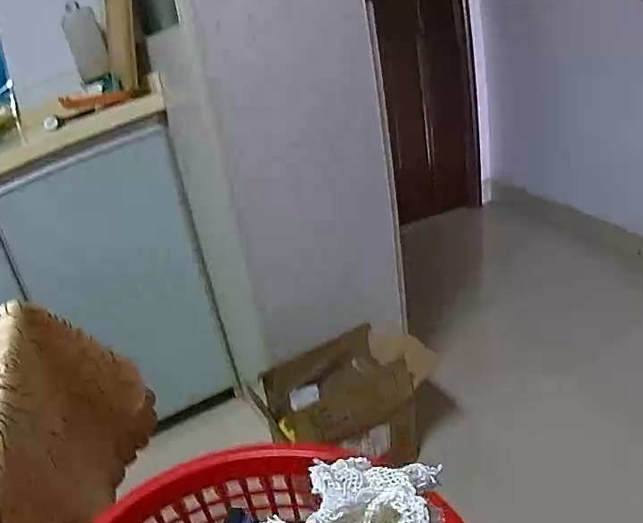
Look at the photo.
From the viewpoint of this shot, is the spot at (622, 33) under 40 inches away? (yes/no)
no
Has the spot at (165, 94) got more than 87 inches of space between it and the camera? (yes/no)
no
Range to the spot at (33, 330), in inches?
approximately 19.7 inches
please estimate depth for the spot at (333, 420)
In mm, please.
approximately 943 millimetres
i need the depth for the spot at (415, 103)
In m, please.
approximately 2.056 metres
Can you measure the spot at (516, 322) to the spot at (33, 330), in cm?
approximately 131.6 centimetres
